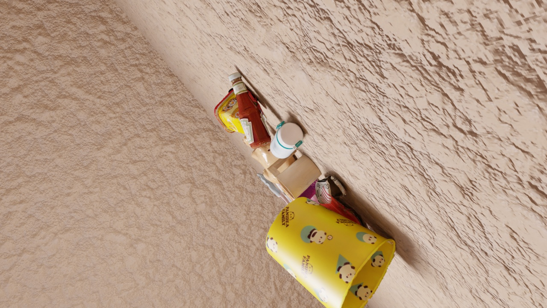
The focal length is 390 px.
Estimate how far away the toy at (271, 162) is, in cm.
125.4
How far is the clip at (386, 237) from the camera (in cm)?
105.2
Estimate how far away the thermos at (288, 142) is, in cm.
99.9
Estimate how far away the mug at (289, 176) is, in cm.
111.6
